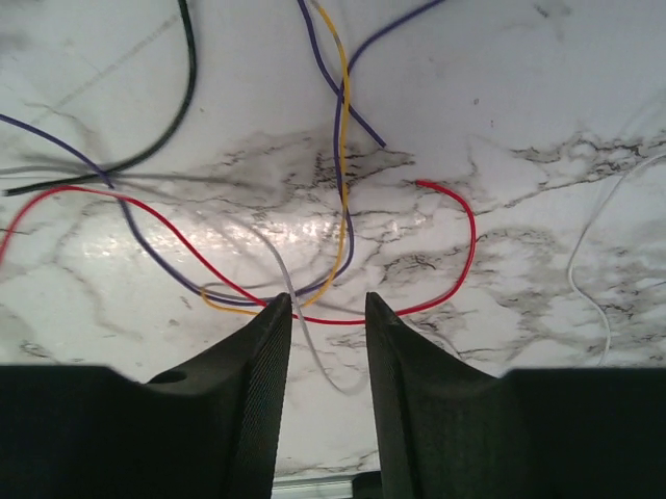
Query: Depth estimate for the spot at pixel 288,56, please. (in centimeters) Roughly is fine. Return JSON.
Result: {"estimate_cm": 14}
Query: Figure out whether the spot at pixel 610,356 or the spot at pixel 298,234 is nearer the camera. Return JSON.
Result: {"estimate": "spot at pixel 298,234"}
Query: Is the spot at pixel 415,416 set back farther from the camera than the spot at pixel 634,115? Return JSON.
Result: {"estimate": false}
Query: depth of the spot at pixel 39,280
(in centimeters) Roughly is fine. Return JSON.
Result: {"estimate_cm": 18}
